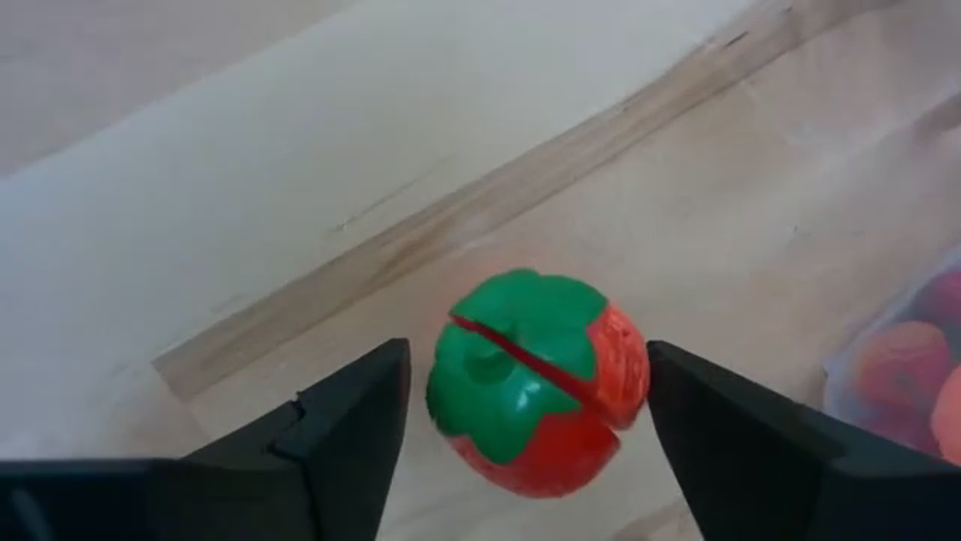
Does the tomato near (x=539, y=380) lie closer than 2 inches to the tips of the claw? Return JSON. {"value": true}
